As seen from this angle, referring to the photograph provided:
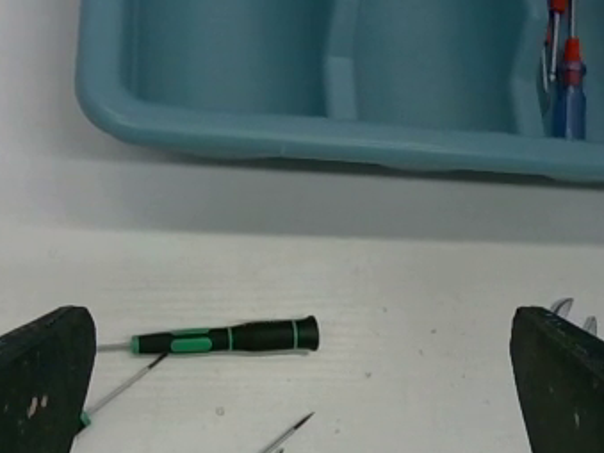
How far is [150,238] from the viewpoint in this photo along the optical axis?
1.249ft

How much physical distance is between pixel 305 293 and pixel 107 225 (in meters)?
0.11

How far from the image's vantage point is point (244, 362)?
37.3 cm

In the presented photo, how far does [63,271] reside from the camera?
0.36m

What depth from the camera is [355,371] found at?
1.276 feet

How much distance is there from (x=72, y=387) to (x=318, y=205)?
28.4 cm

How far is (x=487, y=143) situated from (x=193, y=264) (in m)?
0.17

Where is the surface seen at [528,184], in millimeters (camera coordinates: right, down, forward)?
(152, -28, 462)

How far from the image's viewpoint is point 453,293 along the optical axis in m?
0.42

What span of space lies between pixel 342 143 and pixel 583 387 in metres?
0.23

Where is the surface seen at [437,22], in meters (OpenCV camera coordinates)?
(0.091, -0.137, 0.468)

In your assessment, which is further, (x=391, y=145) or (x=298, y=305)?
(x=298, y=305)

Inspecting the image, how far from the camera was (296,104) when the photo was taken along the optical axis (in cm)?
41.1

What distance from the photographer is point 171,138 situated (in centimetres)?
30.5

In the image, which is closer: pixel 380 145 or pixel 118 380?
pixel 380 145

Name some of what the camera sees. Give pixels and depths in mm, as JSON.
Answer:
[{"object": "tray", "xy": [287, 129], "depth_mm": 318}]

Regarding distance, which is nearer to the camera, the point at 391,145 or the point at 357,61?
the point at 391,145

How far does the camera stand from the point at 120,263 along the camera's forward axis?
0.37 m
